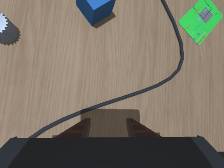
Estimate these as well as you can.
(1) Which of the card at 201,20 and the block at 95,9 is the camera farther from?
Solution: card
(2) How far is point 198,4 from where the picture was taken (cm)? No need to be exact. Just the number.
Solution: 23
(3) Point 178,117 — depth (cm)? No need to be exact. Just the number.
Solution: 20
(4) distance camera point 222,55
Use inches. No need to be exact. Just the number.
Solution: 9
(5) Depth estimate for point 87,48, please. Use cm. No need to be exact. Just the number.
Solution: 18
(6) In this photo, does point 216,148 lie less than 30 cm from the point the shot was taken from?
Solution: Yes
